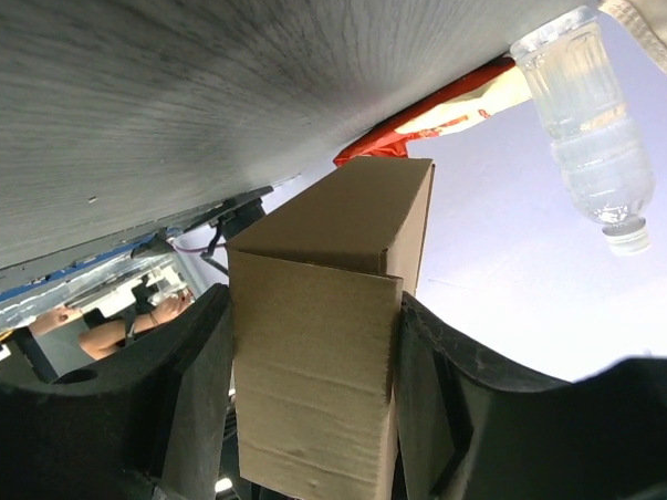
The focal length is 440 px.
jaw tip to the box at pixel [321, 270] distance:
3.1 cm
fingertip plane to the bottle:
19.2 cm
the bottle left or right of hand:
Right
